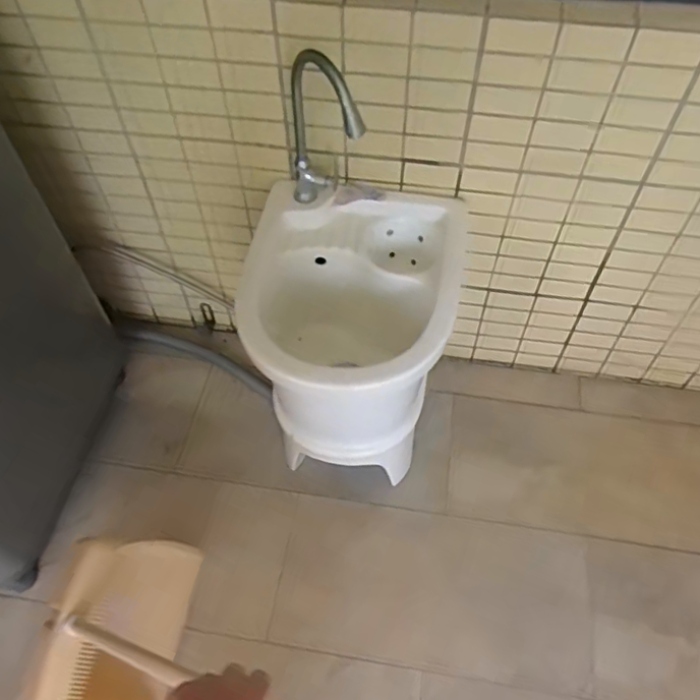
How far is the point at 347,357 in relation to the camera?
1265mm

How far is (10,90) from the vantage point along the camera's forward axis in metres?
1.117

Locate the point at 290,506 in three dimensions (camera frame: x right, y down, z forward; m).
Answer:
(-0.132, 0.347, 1.330)

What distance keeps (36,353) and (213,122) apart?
1.956ft

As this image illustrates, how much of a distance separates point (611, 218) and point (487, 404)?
51.9 cm

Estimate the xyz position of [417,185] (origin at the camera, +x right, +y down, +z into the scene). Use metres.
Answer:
(0.126, -0.306, 1.113)

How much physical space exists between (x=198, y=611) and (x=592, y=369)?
3.499ft

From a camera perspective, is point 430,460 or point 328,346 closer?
point 328,346

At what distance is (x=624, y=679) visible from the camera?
1134 mm

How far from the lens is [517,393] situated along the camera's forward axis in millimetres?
1511

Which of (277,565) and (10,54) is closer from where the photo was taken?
(10,54)

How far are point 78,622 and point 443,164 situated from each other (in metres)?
0.968

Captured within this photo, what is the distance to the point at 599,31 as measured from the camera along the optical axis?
0.849 m

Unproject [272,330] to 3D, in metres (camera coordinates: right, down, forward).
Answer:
(-0.160, -0.041, 1.229)

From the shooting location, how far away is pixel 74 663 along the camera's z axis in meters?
0.926

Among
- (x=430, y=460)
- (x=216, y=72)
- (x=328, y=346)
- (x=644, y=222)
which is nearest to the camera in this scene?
(x=216, y=72)

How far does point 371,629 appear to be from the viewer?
1.182 metres

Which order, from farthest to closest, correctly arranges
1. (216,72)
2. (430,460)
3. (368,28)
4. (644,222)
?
(430,460) → (644,222) → (216,72) → (368,28)

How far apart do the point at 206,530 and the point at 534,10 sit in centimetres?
114.7

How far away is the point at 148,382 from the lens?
1.515 m

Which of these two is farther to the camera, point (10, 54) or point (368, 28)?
point (10, 54)

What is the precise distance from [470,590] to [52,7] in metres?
1.283

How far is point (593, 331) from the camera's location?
4.538 ft
